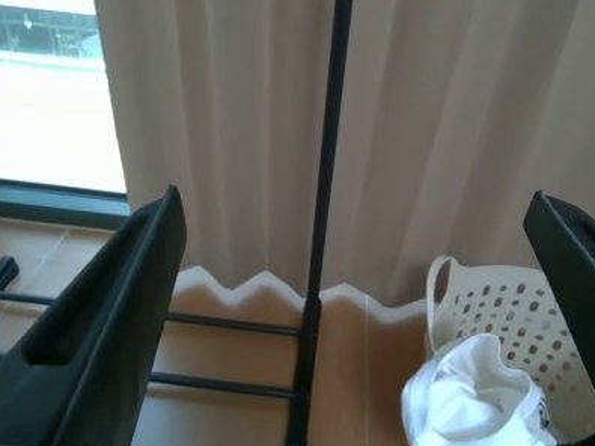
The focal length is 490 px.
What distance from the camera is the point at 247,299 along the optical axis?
1.216m

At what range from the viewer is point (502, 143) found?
3.014ft

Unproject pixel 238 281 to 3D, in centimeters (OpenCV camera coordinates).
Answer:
(-13.7, 14.0, 118.5)

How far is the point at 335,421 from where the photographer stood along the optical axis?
3.146 ft

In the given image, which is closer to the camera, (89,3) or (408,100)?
(408,100)

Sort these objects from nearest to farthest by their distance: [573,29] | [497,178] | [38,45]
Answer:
1. [573,29]
2. [497,178]
3. [38,45]

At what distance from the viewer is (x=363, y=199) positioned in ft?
3.555

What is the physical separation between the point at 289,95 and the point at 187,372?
601 mm

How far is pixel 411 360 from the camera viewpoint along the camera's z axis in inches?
42.96

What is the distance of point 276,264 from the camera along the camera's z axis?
3.955 ft

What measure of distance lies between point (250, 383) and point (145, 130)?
0.554m

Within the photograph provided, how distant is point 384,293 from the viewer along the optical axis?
1.164 meters

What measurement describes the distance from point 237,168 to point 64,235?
628 millimetres

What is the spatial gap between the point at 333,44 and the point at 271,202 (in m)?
0.510

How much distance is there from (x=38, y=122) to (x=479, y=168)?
3.658ft

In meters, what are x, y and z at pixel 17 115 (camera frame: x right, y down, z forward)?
(-0.731, -0.282, 1.318)

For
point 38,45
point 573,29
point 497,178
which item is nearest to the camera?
point 573,29

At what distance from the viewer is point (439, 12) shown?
0.810 meters

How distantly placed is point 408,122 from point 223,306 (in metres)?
0.612

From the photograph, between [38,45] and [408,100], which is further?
[38,45]

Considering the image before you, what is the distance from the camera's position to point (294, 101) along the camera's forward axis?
94.0cm

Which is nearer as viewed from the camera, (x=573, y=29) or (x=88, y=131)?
(x=573, y=29)

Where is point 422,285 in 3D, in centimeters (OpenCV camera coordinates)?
(30.1, 15.0, 115.3)
